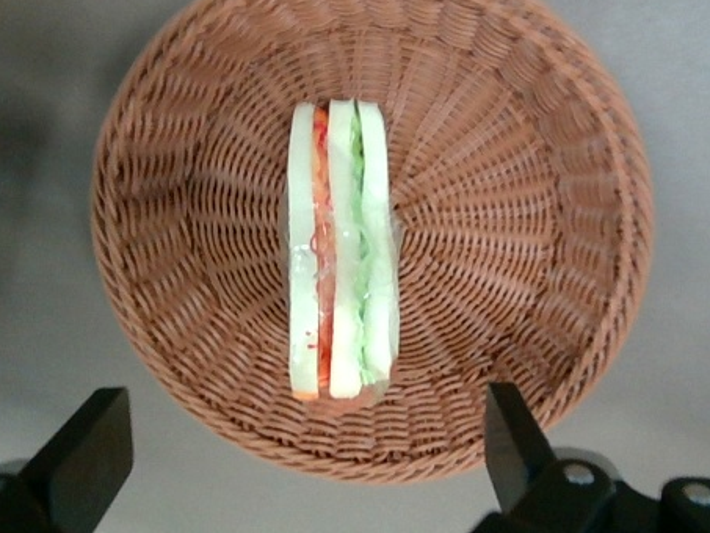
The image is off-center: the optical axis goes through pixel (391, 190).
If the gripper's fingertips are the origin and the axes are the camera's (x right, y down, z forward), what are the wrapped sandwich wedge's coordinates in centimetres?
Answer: (-1.1, -2.3, 11.5)
